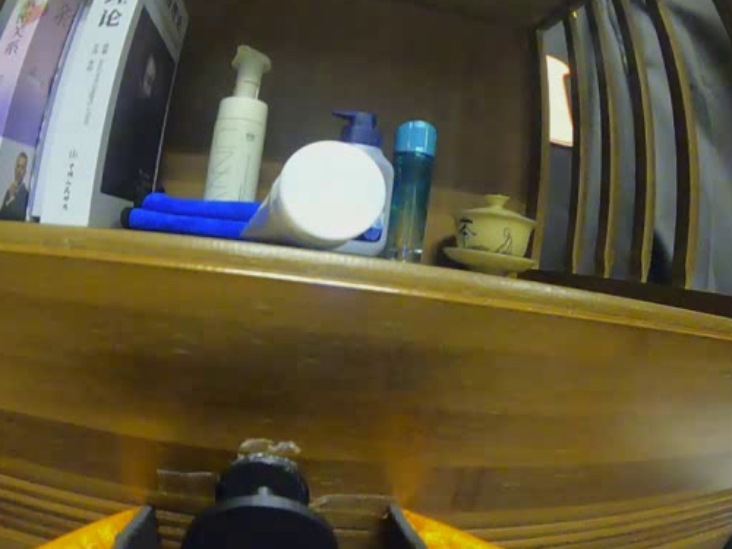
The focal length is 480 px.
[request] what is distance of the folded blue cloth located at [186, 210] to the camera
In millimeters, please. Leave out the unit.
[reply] 305
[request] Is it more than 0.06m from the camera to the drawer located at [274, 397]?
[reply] Yes.
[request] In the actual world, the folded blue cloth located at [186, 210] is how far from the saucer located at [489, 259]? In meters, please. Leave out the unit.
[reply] 0.259
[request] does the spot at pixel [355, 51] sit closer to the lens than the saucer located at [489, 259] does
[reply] No.
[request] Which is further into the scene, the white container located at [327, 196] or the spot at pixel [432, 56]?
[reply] spot at pixel [432, 56]
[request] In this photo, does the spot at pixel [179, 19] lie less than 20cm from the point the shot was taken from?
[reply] No.
